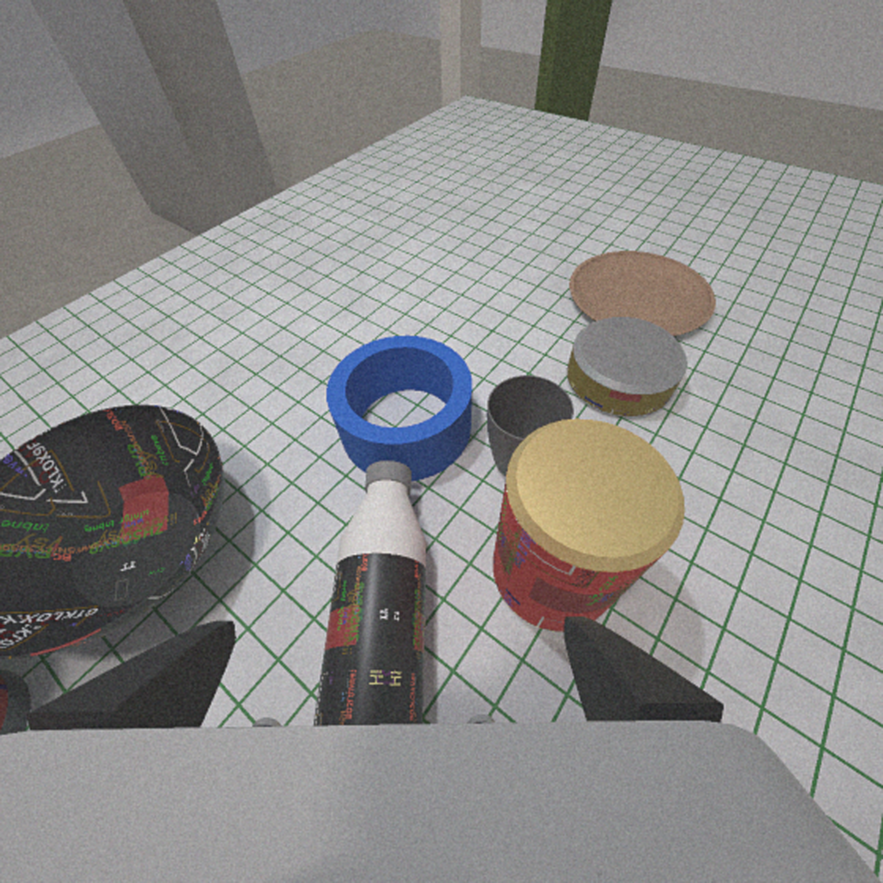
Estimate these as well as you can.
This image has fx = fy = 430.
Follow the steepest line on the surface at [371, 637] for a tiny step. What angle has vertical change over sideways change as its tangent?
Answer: 5°
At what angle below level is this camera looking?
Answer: 54°
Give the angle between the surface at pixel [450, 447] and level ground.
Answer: 90°
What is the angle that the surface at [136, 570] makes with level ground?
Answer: 0°
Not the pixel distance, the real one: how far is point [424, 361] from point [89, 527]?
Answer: 10.3 in
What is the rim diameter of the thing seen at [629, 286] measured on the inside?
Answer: 4.9 in
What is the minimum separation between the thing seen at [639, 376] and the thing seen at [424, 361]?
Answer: 3.4 in
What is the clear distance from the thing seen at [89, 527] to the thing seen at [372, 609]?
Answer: 2.8 in
